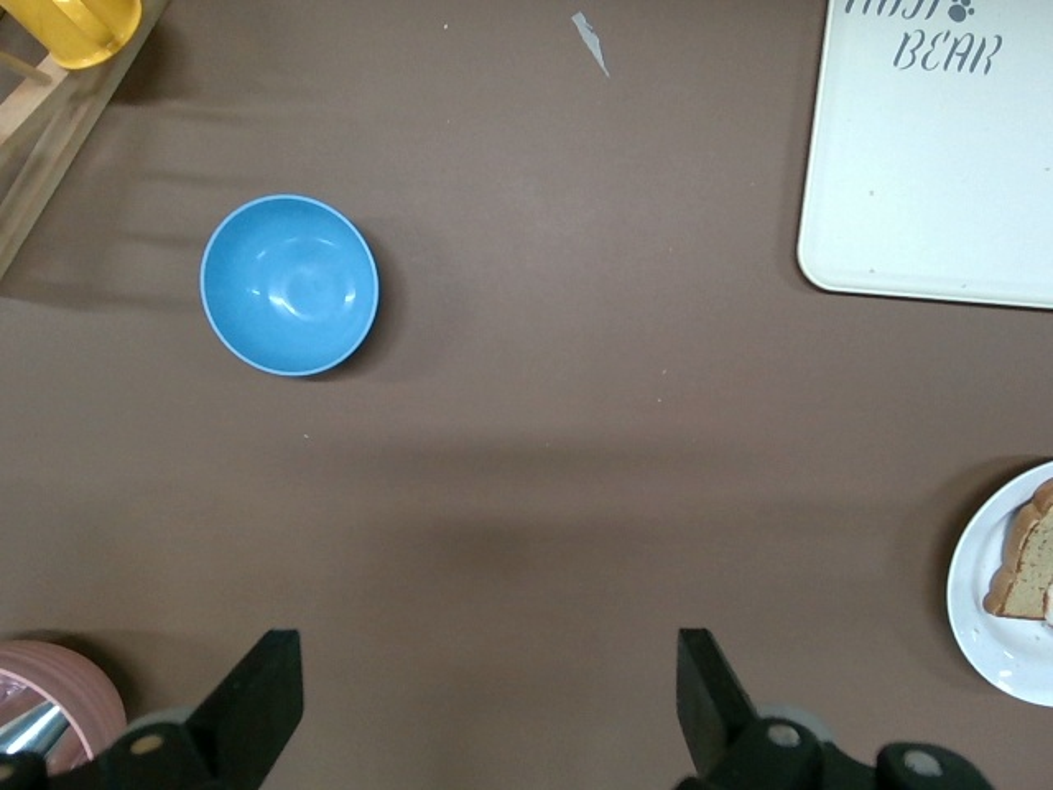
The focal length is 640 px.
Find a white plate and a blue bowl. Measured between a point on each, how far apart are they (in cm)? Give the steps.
White plate: at (1011, 650), depth ≈ 54.7 cm
Blue bowl: at (290, 287), depth ≈ 52.4 cm
Offset in the image plane ≈ 68.8 cm
Depth offset = 54.7 - 52.4 = 2.3 cm
Distance = √(offset in the image plane² + depth offset²) = √(68.8² + 2.3²) = 68.8 cm
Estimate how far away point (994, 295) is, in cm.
52.7
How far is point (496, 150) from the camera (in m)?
0.518
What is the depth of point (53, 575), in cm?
56.8
